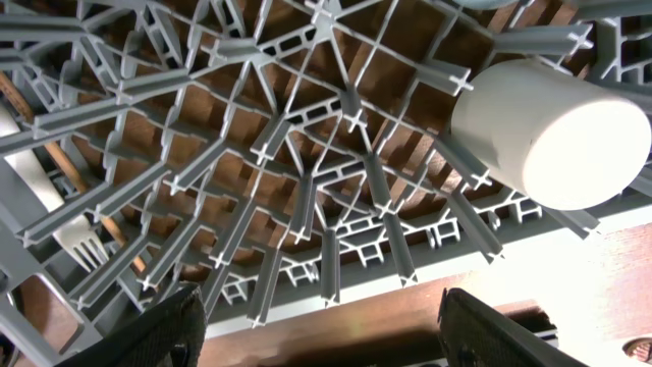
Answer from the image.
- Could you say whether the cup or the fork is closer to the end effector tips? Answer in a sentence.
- Measured against the cup and the fork, the gripper tips sit closer to the cup.
